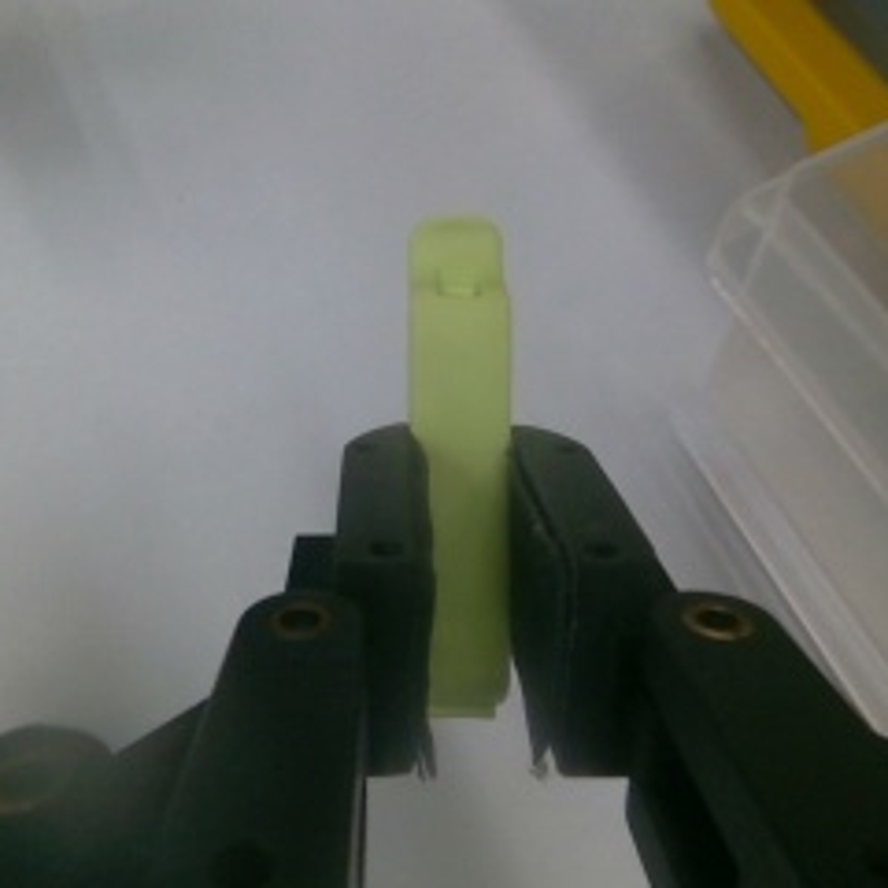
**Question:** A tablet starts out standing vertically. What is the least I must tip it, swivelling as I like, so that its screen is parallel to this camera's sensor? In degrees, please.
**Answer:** 66

